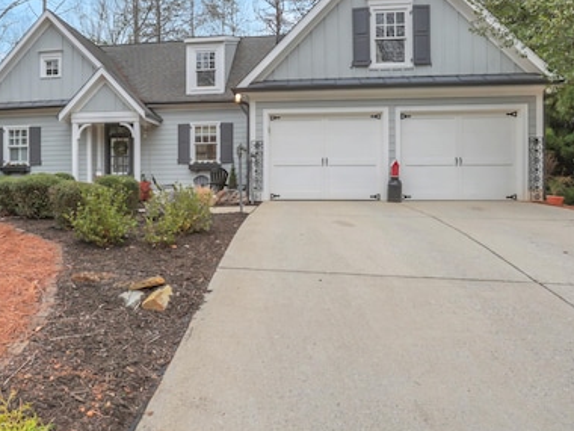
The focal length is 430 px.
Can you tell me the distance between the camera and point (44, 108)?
11.8 m

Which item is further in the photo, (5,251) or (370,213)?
(370,213)

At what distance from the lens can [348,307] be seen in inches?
142

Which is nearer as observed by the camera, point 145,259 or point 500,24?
point 145,259

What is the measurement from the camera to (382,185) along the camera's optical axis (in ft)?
33.1

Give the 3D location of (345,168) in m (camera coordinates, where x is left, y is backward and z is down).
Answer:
(-1.25, -10.07, -1.09)

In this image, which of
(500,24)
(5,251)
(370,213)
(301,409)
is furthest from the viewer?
(500,24)

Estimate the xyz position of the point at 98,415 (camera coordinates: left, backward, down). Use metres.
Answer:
(0.92, -2.05, 0.97)

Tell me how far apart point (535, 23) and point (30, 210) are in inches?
398

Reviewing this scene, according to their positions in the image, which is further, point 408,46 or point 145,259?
point 408,46

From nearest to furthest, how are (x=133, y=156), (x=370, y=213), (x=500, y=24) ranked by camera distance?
(x=370, y=213)
(x=500, y=24)
(x=133, y=156)

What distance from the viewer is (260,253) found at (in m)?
5.03

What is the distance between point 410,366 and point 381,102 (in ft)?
26.5

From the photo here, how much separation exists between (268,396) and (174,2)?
18765 millimetres

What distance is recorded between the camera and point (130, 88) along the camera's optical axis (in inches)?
486

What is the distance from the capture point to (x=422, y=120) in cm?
1011

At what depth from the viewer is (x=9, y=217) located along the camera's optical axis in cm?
671

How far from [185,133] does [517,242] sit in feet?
29.3

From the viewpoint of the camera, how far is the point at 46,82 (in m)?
12.1

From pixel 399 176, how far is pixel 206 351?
8.07 meters

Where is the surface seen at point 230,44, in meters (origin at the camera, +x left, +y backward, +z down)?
(1.78, -12.88, -5.27)

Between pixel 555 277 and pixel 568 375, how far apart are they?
198cm

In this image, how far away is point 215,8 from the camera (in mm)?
18669
